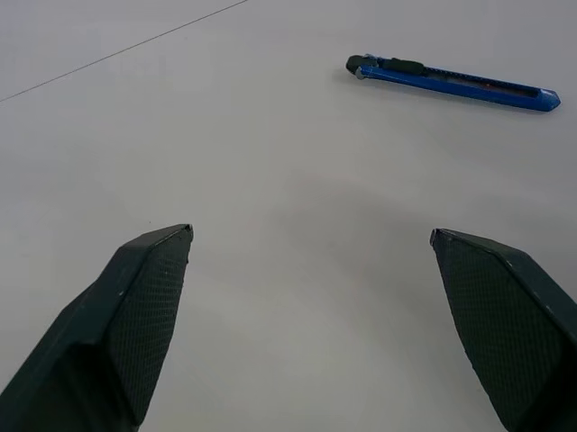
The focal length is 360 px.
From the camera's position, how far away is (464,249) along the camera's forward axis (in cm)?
8.6

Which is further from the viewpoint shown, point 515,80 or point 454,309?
point 515,80

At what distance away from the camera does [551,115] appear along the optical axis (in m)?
0.197

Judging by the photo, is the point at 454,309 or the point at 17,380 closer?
the point at 17,380

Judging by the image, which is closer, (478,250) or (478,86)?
(478,250)

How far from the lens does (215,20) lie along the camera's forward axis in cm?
32.4

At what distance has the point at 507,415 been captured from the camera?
0.221ft

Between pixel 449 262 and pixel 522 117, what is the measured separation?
15.5 centimetres

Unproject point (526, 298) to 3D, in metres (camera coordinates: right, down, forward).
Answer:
(0.044, 0.015, 0.064)

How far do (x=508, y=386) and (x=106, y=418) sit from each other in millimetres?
75

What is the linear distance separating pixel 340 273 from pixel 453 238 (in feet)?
0.205

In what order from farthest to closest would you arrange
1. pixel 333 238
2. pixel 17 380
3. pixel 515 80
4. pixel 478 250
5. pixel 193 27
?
pixel 193 27 > pixel 515 80 > pixel 333 238 > pixel 478 250 > pixel 17 380

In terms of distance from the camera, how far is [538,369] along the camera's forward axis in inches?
2.39

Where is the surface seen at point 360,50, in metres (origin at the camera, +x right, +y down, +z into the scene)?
(0.053, -0.122, 0.259)

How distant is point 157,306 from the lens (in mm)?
75

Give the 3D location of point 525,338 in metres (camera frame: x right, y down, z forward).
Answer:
(0.043, 0.022, 0.064)

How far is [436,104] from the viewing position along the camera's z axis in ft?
0.711

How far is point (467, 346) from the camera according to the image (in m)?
0.082

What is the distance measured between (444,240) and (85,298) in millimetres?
86

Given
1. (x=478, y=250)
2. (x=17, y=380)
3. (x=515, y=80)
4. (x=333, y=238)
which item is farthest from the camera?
(x=515, y=80)

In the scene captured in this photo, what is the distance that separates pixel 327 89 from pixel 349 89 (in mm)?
14

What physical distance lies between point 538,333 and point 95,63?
14.50 inches

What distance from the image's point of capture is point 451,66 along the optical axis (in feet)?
0.769
